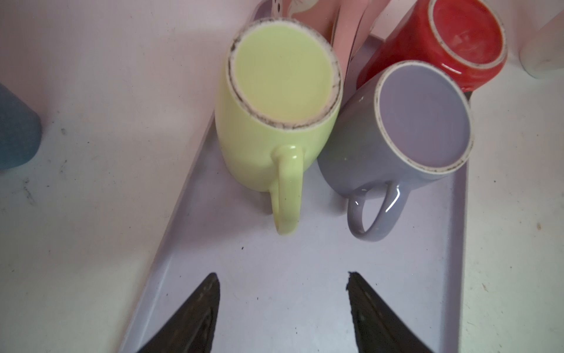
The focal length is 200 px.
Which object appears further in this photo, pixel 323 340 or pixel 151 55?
pixel 151 55

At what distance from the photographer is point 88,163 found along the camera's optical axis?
16.6 cm

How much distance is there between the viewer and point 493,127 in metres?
0.25

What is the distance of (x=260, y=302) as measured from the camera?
0.541 ft

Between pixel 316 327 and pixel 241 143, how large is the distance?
160 millimetres

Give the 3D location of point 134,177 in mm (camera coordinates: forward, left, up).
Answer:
(170, 129, -3)

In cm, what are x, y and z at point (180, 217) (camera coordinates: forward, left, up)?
(16.7, 8.8, -3.5)

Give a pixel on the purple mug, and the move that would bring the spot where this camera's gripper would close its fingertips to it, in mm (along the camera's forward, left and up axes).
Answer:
[397, 137], offset (26, -69, 71)

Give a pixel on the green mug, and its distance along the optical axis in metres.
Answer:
(275, 106), 0.090 metres

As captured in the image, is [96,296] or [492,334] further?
[492,334]

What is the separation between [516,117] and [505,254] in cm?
17.3

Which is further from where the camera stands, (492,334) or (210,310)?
(492,334)

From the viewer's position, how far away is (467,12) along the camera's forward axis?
0.15m

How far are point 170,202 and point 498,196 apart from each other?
0.36m

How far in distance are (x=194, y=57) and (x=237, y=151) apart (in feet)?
0.49

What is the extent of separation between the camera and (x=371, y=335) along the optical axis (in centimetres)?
7.1

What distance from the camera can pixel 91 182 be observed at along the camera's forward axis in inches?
6.44

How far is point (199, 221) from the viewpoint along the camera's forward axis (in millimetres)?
169

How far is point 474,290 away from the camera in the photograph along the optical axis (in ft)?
0.67
